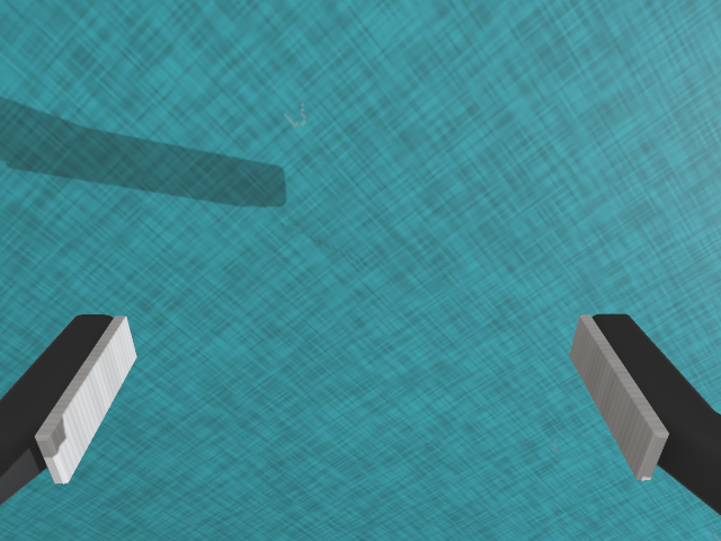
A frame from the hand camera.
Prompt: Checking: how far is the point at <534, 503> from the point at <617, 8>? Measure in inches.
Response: The distance is about 6.3 in.

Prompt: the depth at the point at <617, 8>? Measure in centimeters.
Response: Maybe 11.4 cm.

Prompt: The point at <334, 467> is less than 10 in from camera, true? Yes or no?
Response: Yes.

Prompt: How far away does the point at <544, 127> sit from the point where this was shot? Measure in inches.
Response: About 5.0 in from the camera.

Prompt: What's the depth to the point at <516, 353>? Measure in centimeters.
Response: Approximately 16.0 cm.

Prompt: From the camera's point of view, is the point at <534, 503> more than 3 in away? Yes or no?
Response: Yes.

